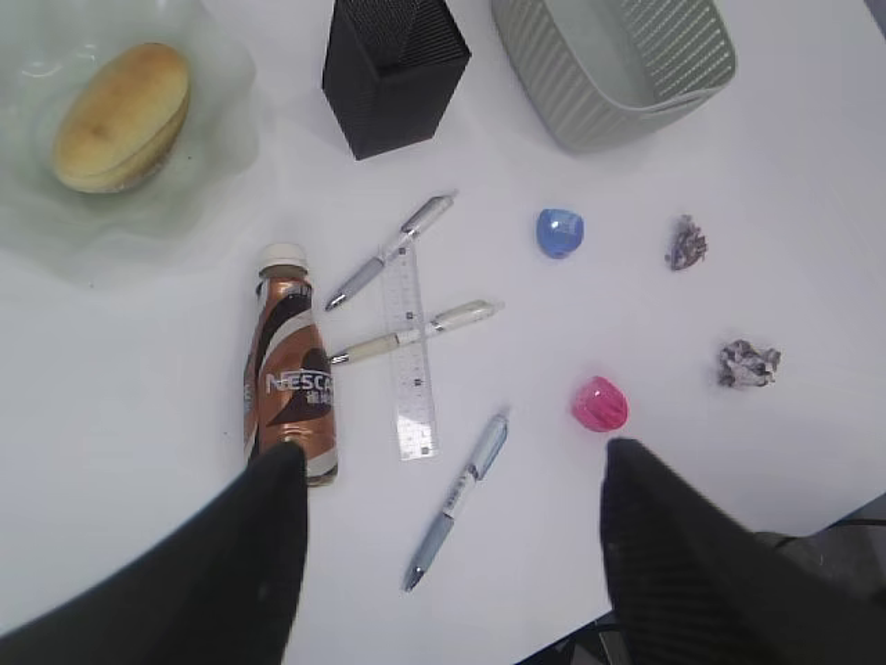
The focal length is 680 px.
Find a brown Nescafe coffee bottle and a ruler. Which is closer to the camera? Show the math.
Brown Nescafe coffee bottle: at (287, 380), depth ≈ 42.4 cm
Ruler: at (410, 373), depth ≈ 49.8 cm
Depths: 42.4 < 49.8
Closer: brown Nescafe coffee bottle
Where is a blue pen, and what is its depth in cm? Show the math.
Position in the image: (493, 437)
Edges: (408, 590), (506, 415)
Span in pixels = √((506 - 408)² + (590 - 415)²) = 201 px
Physical span ≈ 13.9 cm
Distance from the camera = focal length · physical span / span in pixels = 680 · 13.9 / 201 = 47.0 cm
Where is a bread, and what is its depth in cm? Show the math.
Position in the image: (118, 132)
Edges: (83, 192), (168, 46)
Span in pixels = √((168 - 83)² + (192 - 46)²) = 169 px
Physical span ≈ 11.6 cm
Distance from the camera = focal length · physical span / span in pixels = 680 · 11.6 / 169 = 46.7 cm
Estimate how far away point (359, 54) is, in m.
0.455
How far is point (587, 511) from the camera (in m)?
0.510
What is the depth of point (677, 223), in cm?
61.1
